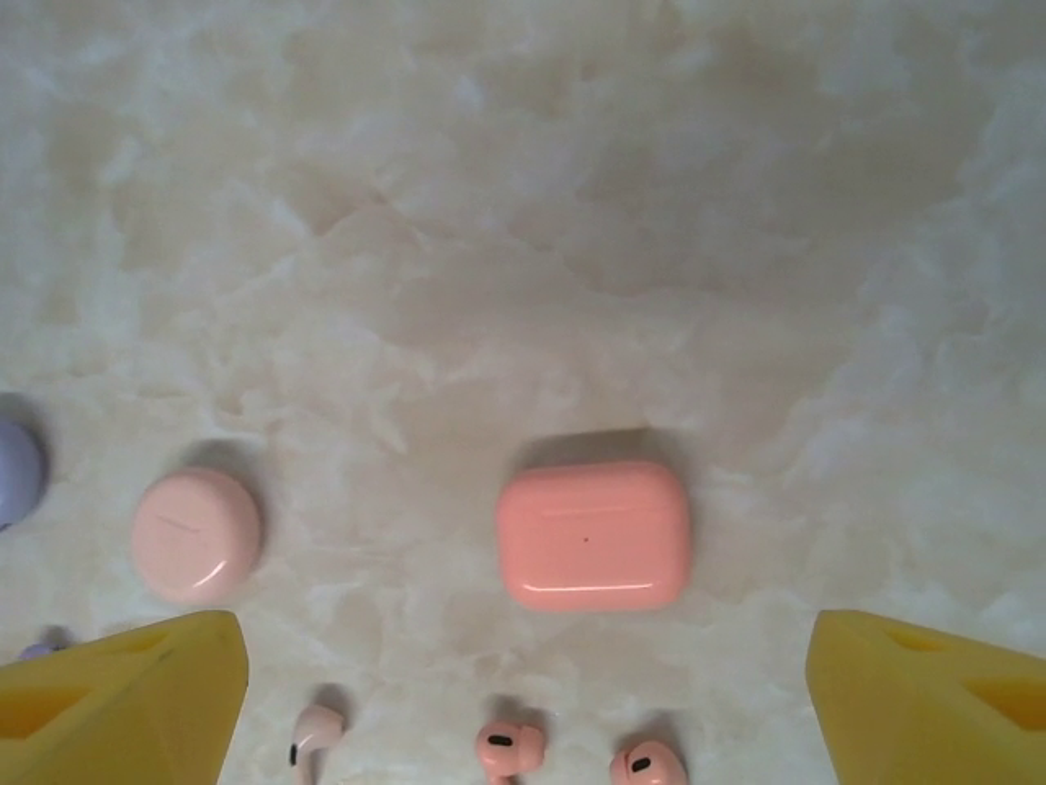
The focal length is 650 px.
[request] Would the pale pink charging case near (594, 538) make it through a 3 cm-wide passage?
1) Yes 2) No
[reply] 2
